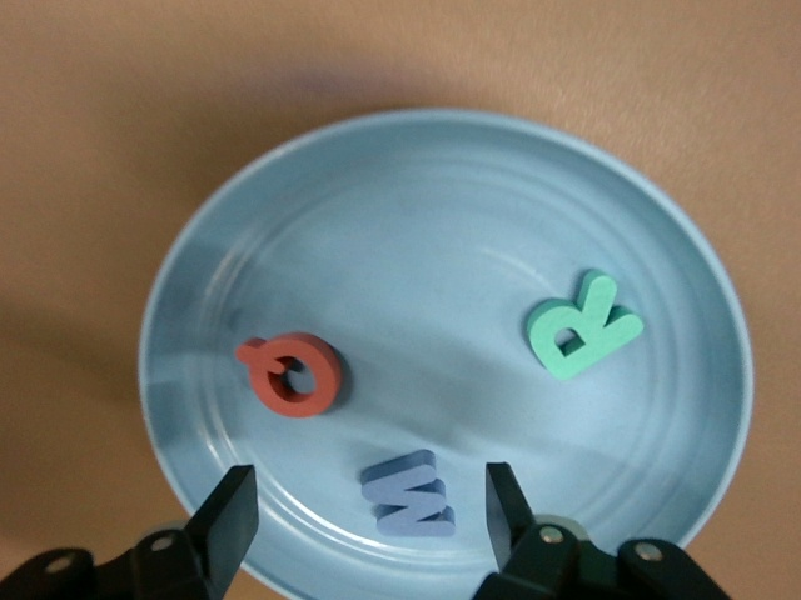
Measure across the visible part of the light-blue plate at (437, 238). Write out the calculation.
Real span ~ 18.7 cm
Edges: (147, 423), (728, 282)
Apparent span = sqrt((728 - 147)**2 + (423 - 282)**2) = 598 px
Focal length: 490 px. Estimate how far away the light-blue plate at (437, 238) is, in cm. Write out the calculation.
Depth = focal length * real span / apparent span = 490 * 18.7 / 598 = 15.3 cm
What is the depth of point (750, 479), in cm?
18.4
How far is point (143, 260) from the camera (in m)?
0.173
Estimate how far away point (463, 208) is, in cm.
15.4
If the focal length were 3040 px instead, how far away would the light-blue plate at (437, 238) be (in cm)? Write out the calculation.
Depth = focal length * real span / apparent span = 3040 * 18.7 / 598 = 95.1 cm
